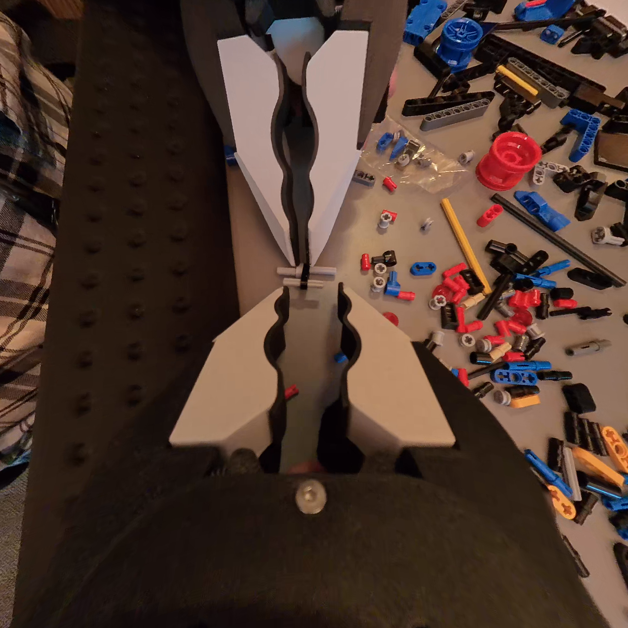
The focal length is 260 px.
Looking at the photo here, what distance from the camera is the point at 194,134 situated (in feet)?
0.58

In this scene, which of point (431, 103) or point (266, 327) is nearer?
point (266, 327)

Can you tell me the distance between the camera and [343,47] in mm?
109

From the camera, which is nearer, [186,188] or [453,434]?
[453,434]

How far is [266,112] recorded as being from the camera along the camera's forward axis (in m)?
0.12

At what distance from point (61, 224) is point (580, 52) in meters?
0.42

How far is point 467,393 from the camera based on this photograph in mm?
75

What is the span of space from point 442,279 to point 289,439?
0.13m

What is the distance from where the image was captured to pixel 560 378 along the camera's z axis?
14.6 centimetres

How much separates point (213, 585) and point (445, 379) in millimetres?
71

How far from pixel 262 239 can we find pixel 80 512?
0.15m

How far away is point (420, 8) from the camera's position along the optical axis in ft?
0.77

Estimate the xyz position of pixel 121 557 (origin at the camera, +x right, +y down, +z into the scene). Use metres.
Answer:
(-0.031, 0.039, 0.042)

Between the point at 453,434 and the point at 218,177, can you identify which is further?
the point at 218,177

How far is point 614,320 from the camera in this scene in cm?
16.0

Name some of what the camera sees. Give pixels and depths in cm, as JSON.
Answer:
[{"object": "black dimpled mat", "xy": [135, 272], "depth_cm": 14.7}, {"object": "red wheel", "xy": [507, 159], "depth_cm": 18.2}, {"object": "assembly", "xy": [305, 276], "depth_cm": 15.9}, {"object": "blue wheel", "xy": [458, 37], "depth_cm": 20.8}]

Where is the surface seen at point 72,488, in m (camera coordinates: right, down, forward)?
(-0.106, 0.077, 0.116)

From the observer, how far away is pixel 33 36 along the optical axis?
0.35 meters
